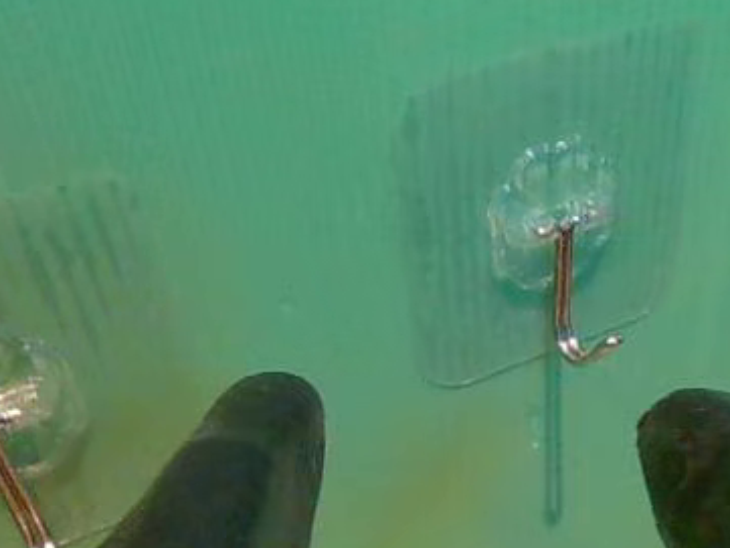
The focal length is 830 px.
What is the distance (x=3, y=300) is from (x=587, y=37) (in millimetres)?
97

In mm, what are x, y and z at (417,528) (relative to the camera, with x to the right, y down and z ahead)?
(11, 53, 168)

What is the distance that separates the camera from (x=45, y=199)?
11.2cm

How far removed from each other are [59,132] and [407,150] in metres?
0.050

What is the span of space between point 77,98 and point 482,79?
0.059m

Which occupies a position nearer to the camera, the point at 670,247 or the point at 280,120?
the point at 280,120

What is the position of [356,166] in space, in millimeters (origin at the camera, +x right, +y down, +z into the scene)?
(-1, -16, 129)

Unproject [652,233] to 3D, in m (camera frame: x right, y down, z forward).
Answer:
(0.056, -0.008, 0.158)

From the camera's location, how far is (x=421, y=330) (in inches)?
5.79

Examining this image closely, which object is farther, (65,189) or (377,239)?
(377,239)

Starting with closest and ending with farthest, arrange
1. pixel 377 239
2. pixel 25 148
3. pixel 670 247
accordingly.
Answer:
1. pixel 25 148
2. pixel 377 239
3. pixel 670 247

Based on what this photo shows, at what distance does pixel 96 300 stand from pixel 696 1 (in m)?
0.109

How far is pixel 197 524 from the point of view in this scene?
6.8 cm

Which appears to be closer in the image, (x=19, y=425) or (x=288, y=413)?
(x=288, y=413)

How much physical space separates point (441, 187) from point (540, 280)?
30 mm

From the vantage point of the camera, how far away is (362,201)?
131mm

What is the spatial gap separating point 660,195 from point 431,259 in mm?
49

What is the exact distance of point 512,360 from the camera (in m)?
0.158

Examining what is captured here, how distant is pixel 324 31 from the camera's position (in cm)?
11.8

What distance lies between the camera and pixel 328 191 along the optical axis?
12.8 centimetres

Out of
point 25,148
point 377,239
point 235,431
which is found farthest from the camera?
point 377,239

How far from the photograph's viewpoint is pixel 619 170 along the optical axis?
0.487 ft

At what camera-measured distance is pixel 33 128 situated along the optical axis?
108 mm
